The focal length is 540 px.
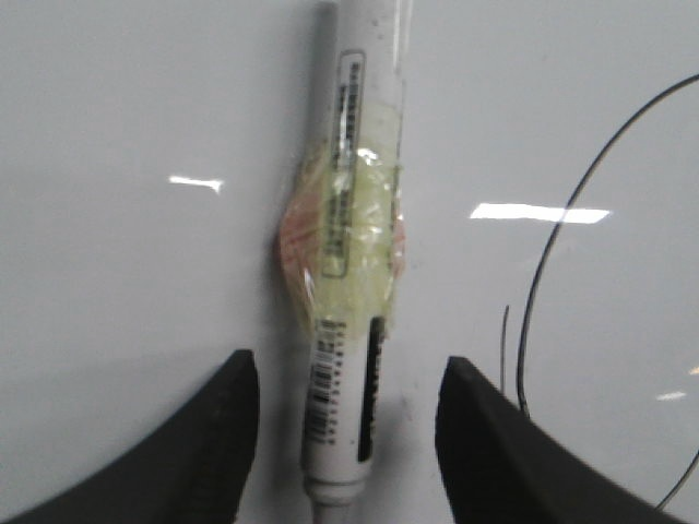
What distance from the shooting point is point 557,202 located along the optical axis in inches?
6.02

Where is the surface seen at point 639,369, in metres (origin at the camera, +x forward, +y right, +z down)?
(0.165, 0.088, 0.039)

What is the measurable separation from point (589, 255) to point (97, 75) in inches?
5.36

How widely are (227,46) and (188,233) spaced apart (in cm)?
4.4

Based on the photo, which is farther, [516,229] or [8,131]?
[516,229]

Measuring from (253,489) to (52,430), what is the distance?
52mm

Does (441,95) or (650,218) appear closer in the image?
(441,95)

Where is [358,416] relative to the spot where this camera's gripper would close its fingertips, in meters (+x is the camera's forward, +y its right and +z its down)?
(-0.010, 0.002, 0.002)

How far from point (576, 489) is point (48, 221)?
110 millimetres

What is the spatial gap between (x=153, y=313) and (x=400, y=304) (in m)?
0.061

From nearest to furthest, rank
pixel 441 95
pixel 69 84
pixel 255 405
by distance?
pixel 255 405 → pixel 69 84 → pixel 441 95

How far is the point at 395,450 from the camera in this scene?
14.3 centimetres

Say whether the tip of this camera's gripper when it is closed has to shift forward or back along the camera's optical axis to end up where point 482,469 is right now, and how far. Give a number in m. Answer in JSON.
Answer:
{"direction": "back", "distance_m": 0.039}

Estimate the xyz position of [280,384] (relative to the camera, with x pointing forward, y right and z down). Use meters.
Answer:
(0.132, -0.017, 0.035)

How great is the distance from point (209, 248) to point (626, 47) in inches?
5.11

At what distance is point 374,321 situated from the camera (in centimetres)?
10.7

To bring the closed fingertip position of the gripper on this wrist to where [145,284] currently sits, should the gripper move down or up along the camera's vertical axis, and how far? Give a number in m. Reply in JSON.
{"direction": "up", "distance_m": 0.023}

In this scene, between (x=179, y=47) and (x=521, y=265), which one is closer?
(x=179, y=47)

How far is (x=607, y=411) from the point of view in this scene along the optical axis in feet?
0.534

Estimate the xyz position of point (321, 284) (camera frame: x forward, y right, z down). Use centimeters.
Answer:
(10.8, -0.6, 0.9)

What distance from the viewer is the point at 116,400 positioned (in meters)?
0.121

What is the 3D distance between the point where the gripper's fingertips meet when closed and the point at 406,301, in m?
0.034

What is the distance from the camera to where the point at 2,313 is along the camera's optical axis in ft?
0.375

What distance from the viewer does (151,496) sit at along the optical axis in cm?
6.4

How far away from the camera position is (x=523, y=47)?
0.147 metres

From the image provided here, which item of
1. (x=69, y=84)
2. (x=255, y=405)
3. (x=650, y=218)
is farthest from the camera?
(x=650, y=218)

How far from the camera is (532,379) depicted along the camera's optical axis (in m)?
0.154
